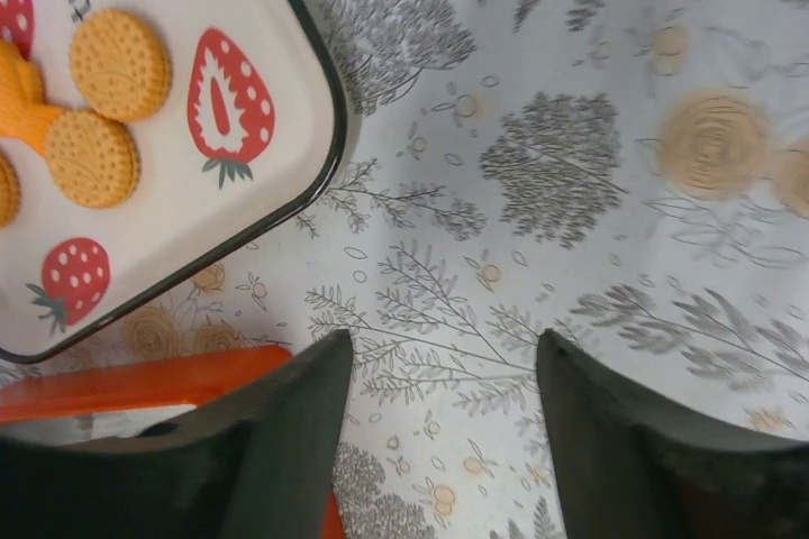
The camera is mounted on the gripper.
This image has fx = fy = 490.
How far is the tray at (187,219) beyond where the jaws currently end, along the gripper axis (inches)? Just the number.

3.7

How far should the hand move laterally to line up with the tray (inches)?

5.1 left

